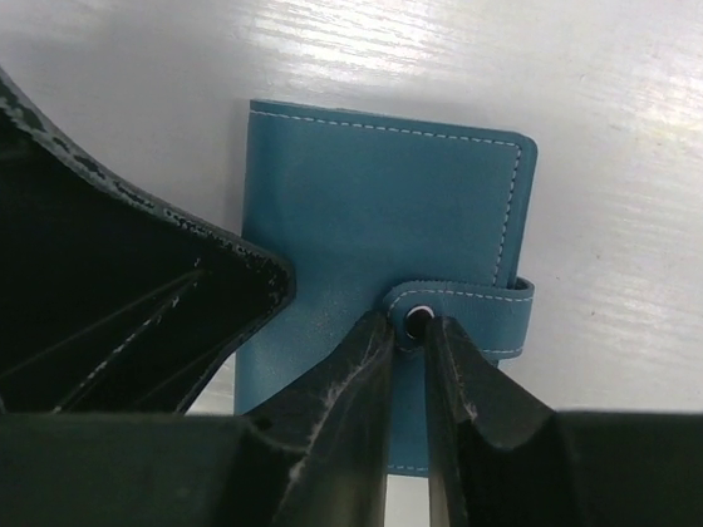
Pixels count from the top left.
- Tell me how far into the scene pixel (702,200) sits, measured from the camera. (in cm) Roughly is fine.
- 16 cm
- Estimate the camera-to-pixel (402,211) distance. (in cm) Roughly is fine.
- 14 cm
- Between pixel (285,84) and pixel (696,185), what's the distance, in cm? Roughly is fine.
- 13 cm
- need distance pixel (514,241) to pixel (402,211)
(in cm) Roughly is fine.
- 3 cm
